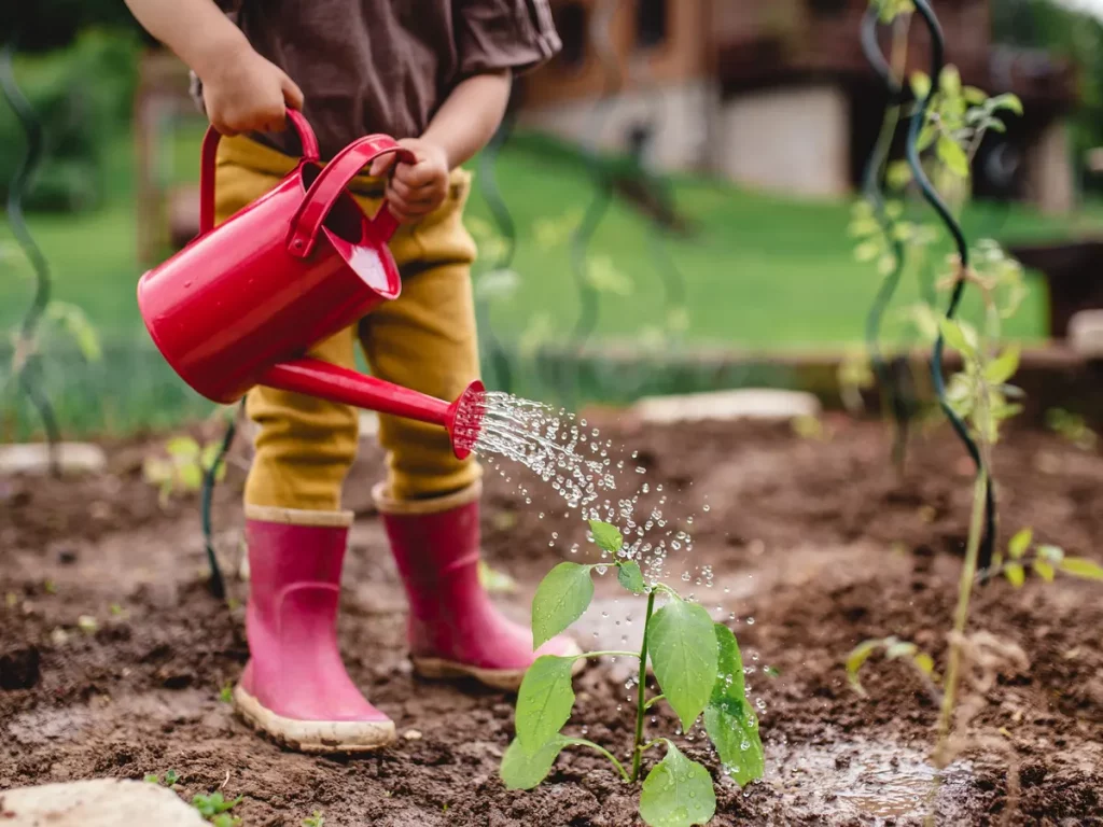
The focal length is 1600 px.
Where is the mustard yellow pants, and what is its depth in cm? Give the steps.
Pixel: (387, 342)
Endpoints: (337, 508), (371, 181)
Span in the image = sqrt((371 - 337)**2 + (508 - 181)**2) = 329 px
True span ~ 26.8 cm
Depth = focal length * true span / span in the image = 1600 * 26.8 / 329 = 130.3 cm
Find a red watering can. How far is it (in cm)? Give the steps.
Pixel: (290, 290)
Endpoints: (200, 227), (478, 425)
Span in the image = sqrt((478 - 200)**2 + (425 - 227)**2) = 341 px
True span ~ 24.6 cm
Depth = focal length * true span / span in the image = 1600 * 24.6 / 341 = 115.4 cm
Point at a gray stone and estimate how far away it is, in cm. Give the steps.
Pixel: (729, 407)
Endpoints: (634, 409), (820, 405)
Span in the image = sqrt((820 - 634)**2 + (409 - 405)**2) = 186 px
True span ~ 28.4 cm
Depth = focal length * true span / span in the image = 1600 * 28.4 / 186 = 244.3 cm
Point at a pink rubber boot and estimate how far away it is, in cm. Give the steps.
Pixel: (303, 636)
Endpoints: (282, 508), (318, 751)
Span in the image = sqrt((318 - 282)**2 + (751 - 508)**2) = 246 px
True span ~ 19.3 cm
Depth = focal length * true span / span in the image = 1600 * 19.3 / 246 = 125.5 cm
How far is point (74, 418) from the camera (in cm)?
232.3
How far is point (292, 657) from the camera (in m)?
1.245
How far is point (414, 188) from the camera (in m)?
1.179
